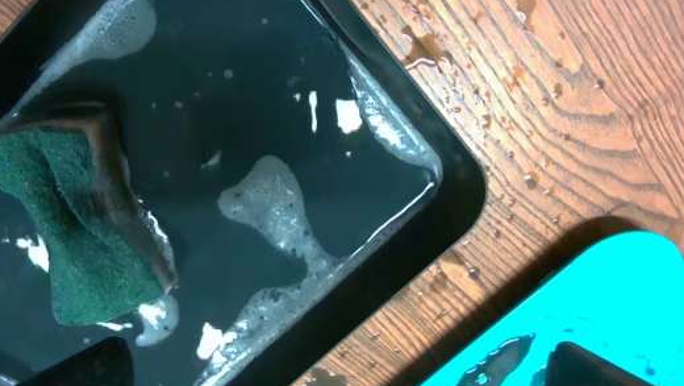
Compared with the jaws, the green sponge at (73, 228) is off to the left.
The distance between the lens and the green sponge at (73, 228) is 18.1cm.
